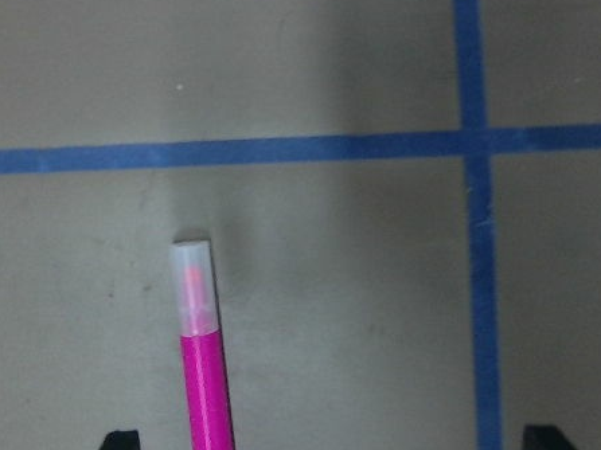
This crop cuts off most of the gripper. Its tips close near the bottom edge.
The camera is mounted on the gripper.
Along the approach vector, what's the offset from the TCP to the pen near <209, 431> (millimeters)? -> 72 mm
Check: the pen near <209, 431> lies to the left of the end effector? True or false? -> true
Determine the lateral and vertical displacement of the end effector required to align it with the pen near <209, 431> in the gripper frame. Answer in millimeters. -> 40 mm left and 32 mm down
